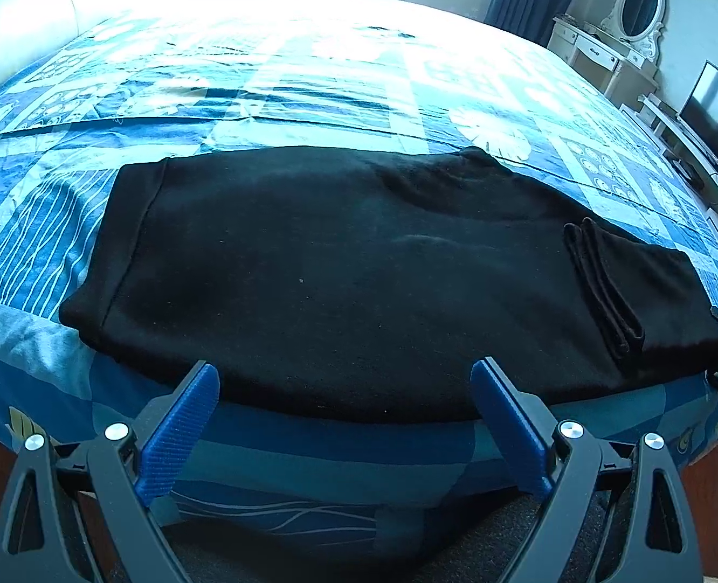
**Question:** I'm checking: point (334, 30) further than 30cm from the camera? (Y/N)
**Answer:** Y

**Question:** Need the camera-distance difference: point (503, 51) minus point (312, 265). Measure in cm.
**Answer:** 56.2cm

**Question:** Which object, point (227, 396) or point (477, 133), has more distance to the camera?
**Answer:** point (477, 133)

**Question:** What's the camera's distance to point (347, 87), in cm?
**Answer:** 36.8cm

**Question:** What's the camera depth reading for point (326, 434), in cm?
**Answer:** 15.5cm

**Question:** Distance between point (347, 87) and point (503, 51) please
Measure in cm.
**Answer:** 74.8cm

